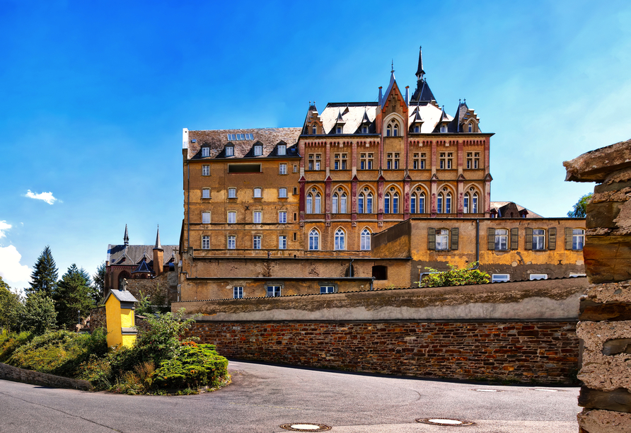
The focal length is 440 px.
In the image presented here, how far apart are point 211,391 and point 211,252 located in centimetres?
3573

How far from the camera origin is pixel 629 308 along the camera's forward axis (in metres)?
2.90

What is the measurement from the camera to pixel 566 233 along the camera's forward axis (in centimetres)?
2711

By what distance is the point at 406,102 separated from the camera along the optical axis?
48.2 metres

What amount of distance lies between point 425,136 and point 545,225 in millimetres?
22069

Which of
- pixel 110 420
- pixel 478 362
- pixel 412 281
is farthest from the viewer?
pixel 412 281

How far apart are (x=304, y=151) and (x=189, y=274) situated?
22316 millimetres

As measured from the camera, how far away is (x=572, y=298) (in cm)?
1233

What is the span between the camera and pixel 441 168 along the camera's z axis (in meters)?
47.2

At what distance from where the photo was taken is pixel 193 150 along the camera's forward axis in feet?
159

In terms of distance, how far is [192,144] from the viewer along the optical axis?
49.0 meters

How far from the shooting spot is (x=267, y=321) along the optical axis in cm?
1728

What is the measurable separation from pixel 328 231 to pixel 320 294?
98.1 ft

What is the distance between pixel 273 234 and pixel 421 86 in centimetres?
4090

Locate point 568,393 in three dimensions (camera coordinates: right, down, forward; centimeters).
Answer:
(598, 419, 1041)

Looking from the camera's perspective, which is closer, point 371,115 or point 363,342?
point 363,342

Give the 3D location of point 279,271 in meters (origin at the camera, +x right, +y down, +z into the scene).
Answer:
(-2.37, 3.57, 28.70)

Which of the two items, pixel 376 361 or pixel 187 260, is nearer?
pixel 376 361

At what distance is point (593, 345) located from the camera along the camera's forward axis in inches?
119

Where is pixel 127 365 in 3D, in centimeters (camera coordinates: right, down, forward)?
(-565, 448, 1324)

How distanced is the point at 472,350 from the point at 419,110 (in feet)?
138

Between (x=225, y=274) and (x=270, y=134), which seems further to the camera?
(x=270, y=134)

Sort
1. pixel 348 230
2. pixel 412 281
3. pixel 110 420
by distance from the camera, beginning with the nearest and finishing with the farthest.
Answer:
pixel 110 420 < pixel 412 281 < pixel 348 230
